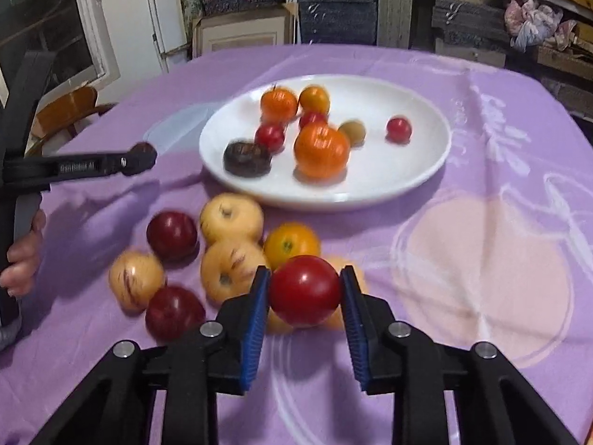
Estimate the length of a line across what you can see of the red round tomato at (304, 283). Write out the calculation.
Real size ≈ 2.8 cm
Endpoints: (304, 255), (306, 324)
Size in pixels = √((306 − 304)² + (324 − 255)²) = 69 px
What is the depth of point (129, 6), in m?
1.02
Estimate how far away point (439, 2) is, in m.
0.96
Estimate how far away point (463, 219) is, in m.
0.21
